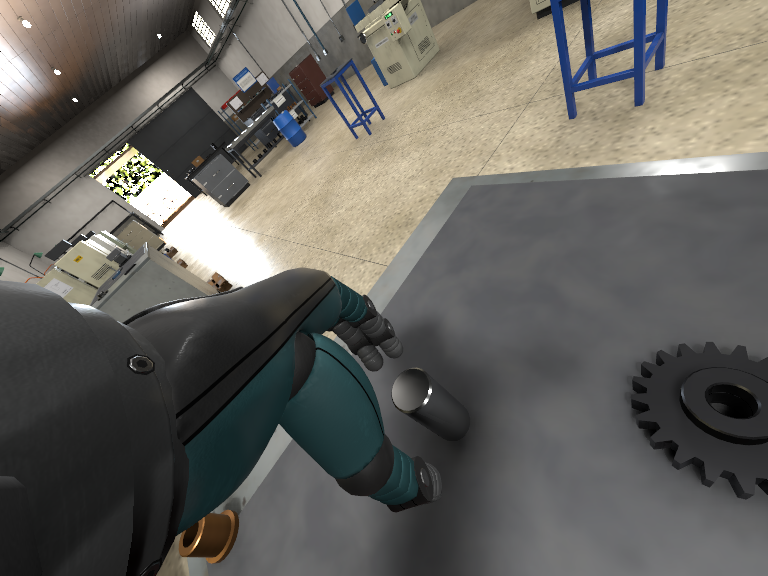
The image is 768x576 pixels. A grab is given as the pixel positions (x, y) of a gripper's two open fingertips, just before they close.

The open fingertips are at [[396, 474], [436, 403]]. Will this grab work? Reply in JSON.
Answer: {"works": false, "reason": "finger_hits_object"}

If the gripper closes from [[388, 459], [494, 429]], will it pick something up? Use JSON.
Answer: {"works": false, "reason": "slips"}

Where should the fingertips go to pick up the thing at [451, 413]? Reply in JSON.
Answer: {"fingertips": [[410, 437], [451, 374]]}

